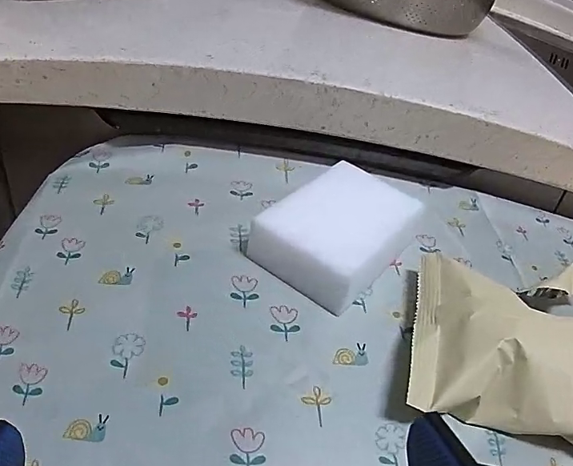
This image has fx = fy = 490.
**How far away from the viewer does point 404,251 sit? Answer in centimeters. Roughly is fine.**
Roughly 32 centimeters

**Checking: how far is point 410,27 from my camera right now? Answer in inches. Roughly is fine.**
Roughly 19 inches

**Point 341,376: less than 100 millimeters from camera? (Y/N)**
N

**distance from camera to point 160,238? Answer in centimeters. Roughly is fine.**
Roughly 30 centimeters

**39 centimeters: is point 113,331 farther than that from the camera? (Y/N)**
N

